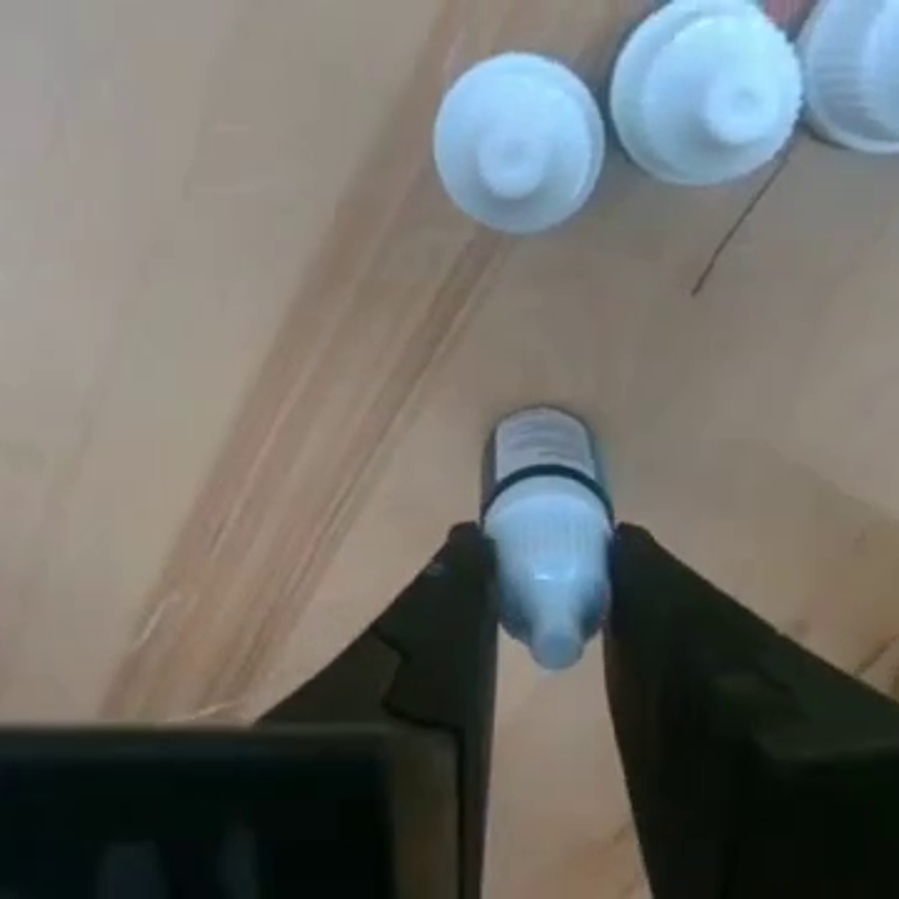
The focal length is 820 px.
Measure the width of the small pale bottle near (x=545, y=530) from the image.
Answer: 16 millimeters
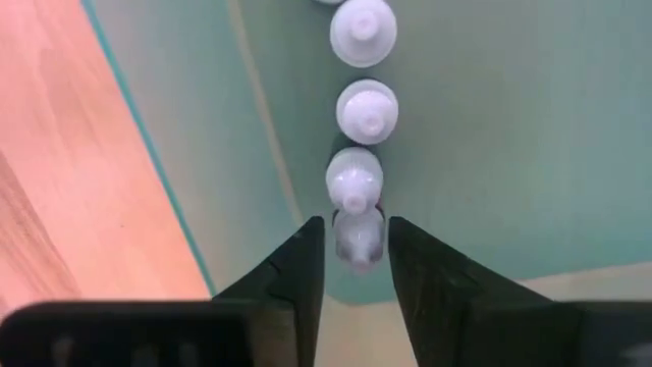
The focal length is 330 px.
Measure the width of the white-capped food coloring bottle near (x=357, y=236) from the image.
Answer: 15 millimeters
